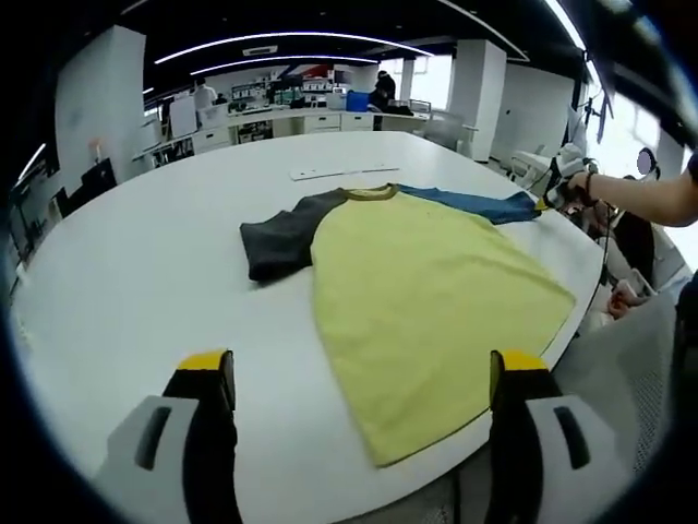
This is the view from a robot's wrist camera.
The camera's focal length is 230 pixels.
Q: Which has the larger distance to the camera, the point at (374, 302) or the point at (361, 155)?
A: the point at (361, 155)
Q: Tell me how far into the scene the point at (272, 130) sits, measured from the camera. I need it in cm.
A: roughly 373 cm
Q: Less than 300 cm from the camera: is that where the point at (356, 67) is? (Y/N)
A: N
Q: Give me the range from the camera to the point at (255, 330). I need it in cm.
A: roughly 21 cm
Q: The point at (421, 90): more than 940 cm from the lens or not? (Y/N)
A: N
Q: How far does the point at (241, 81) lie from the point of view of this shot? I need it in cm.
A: roughly 410 cm
